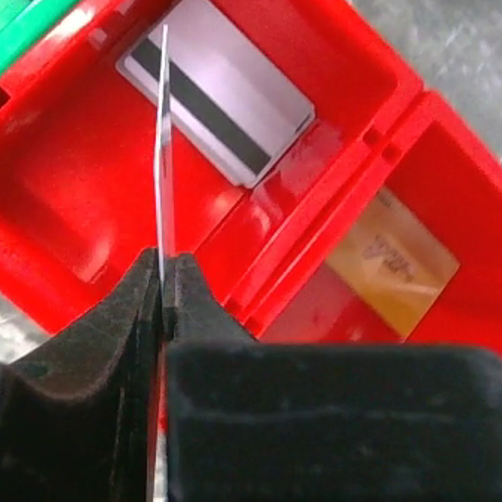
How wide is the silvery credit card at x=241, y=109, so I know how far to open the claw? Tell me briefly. Looks like 56 millimetres.
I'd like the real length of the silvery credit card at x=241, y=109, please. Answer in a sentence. That's around 88 millimetres.
